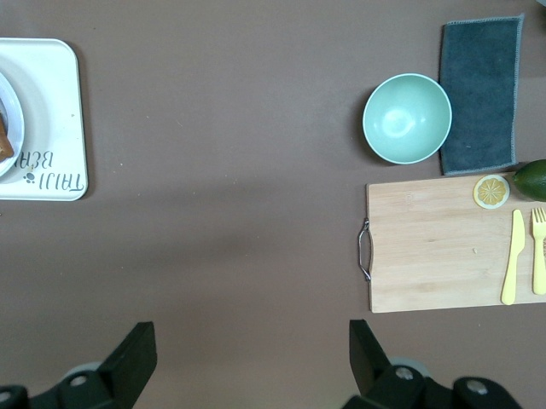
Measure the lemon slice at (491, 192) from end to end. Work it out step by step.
Physical span ~ 5.9 cm
Edges: (473, 192), (509, 192)
Span in pixels = 509 - 473 = 36 px
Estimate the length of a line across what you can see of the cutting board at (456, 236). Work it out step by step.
Physical span ~ 23.6 cm
Edges: (453, 177), (461, 306)
Span in pixels = sqrt((461 - 453)**2 + (306 - 177)**2) = 129 px
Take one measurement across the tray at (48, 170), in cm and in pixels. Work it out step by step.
Physical span ~ 26.8 cm
Edges: (43, 39), (43, 199)
Span in pixels = 199 - 39 = 160 px
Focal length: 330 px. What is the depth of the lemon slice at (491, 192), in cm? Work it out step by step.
Distance from the camera = focal length * physical span / span in pixels = 330 * 5.9 / 36 = 54.1 cm
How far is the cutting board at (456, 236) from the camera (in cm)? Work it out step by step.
Distance from the camera = focal length * physical span / span in pixels = 330 * 23.6 / 129 = 60.4 cm
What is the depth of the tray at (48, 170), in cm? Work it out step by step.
Distance from the camera = focal length * physical span / span in pixels = 330 * 26.8 / 160 = 55.3 cm
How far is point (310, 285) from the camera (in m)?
0.600
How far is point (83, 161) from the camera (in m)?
0.569
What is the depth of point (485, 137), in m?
0.546
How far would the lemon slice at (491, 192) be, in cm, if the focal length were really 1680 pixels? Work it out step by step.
Distance from the camera = focal length * physical span / span in pixels = 1680 * 5.9 / 36 = 275.3 cm
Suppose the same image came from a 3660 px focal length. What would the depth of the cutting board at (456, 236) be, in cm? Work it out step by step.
Distance from the camera = focal length * physical span / span in pixels = 3660 * 23.6 / 129 = 669.6 cm
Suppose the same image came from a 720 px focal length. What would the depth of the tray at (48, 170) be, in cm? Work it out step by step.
Distance from the camera = focal length * physical span / span in pixels = 720 * 26.8 / 160 = 120.6 cm
